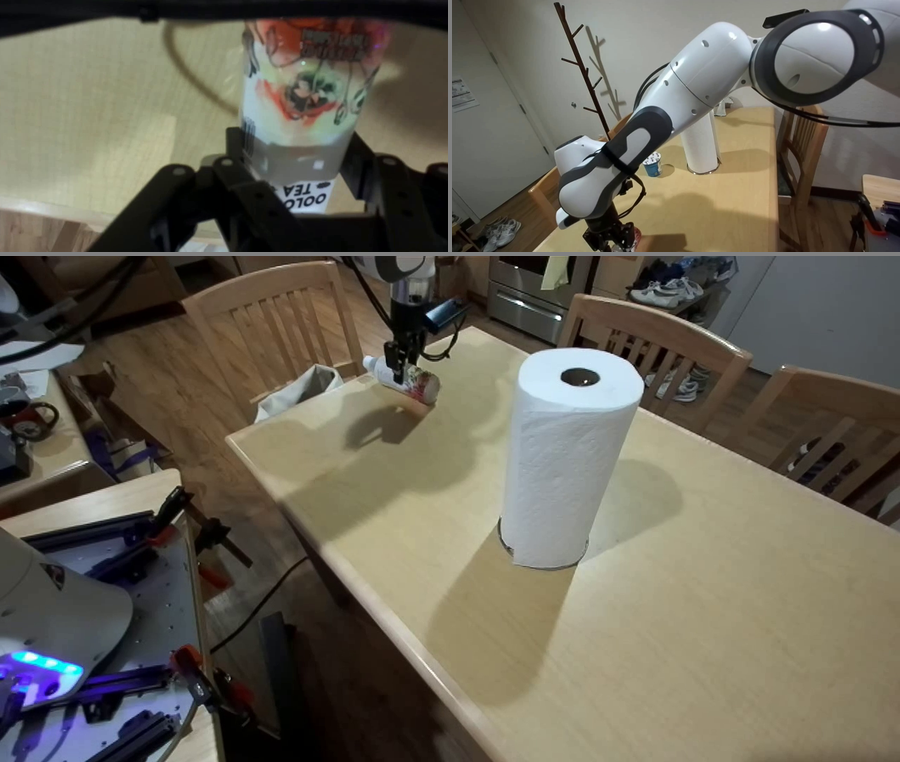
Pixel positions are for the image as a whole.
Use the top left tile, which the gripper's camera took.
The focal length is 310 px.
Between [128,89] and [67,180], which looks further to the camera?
[67,180]

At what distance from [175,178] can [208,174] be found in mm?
17

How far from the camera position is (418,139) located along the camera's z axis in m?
0.227

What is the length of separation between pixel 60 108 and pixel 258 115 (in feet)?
0.444

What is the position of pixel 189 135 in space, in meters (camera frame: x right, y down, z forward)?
(-0.023, 0.006, 0.216)

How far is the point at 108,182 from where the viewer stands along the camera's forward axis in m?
0.233

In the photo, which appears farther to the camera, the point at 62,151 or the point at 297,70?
the point at 62,151

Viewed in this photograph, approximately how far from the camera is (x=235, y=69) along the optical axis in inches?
7.61

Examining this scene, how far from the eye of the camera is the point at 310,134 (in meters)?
0.137

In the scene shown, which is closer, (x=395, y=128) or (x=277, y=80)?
(x=277, y=80)

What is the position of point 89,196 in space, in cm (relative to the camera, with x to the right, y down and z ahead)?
(-10.1, 5.3, 24.0)

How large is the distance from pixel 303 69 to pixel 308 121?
2.4 cm

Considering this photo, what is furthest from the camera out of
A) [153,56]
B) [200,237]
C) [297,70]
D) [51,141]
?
[200,237]

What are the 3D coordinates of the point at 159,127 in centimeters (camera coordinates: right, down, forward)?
(-4.4, 0.1, 21.2)

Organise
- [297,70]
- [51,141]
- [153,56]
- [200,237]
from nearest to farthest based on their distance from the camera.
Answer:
[297,70] → [153,56] → [51,141] → [200,237]

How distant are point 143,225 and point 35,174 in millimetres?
177

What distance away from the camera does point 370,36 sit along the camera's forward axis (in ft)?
0.379

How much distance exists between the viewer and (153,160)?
0.225 metres

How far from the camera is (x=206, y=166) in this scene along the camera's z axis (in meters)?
0.132

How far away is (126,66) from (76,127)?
0.057 metres

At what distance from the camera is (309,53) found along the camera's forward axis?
0.390 ft

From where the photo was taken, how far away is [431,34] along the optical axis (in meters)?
0.188

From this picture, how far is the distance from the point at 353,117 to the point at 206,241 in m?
0.185
